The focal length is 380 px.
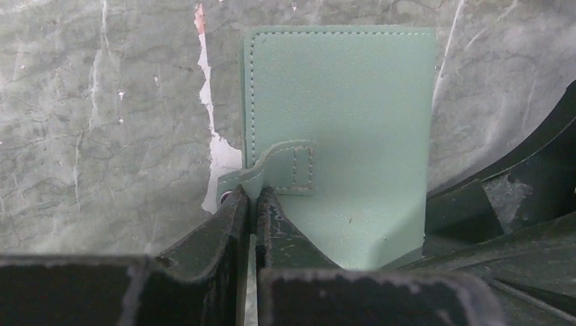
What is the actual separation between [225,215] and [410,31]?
0.101 m

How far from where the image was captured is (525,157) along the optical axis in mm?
176

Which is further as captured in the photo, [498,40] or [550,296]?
[498,40]

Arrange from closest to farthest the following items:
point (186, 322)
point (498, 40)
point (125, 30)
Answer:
point (186, 322) < point (125, 30) < point (498, 40)

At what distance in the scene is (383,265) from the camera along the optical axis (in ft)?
0.547

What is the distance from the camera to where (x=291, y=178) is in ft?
0.496

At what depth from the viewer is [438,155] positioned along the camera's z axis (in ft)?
0.680

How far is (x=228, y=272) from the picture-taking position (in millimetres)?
70

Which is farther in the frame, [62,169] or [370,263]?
[370,263]

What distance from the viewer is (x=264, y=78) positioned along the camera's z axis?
143mm

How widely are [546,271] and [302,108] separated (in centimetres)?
9.8

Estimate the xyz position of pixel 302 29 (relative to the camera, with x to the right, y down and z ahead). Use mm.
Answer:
(6, -52, 147)

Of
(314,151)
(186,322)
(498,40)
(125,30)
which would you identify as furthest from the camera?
(498,40)

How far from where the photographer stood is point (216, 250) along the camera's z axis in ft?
0.277

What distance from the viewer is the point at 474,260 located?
5.23 inches

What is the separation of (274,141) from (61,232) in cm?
8.4

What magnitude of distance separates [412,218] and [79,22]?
0.486 ft

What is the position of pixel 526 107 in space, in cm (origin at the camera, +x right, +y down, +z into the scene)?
(14.2, -3.3, 23.1)

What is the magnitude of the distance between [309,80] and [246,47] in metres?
0.027

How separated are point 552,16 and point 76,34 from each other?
9.92 inches

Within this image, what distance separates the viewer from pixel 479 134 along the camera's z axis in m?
0.218

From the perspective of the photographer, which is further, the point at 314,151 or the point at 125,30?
the point at 314,151

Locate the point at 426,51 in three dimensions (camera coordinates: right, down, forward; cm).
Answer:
(5.5, -4.4, 15.1)
